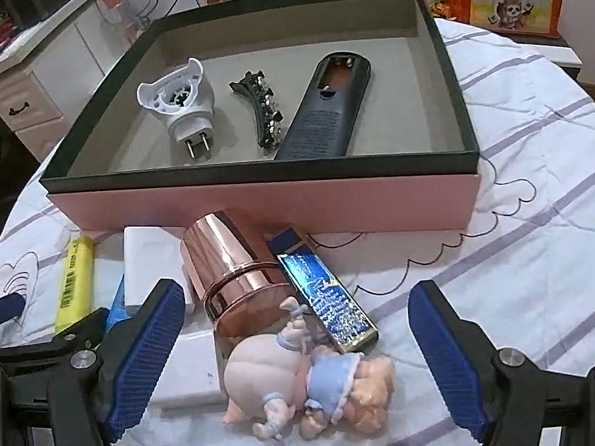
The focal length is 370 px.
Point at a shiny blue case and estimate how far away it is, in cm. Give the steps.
Location: (329, 299)
Endpoints: (312, 310), (343, 286)
Apparent size = √((343 − 312)² + (310 − 286)²) = 39 px
Actual size ≈ 1.9 cm
Distance = focal length × actual size / apparent size = 370 × 1.9 / 39 = 18.0 cm
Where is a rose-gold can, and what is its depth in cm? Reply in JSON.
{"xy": [236, 272], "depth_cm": 16.5}
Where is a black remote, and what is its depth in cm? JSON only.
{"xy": [325, 108], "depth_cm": 25.3}
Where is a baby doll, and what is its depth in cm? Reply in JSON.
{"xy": [314, 383], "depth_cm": 14.0}
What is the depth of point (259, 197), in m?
0.192
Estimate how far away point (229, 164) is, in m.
0.180
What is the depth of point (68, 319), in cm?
19.0
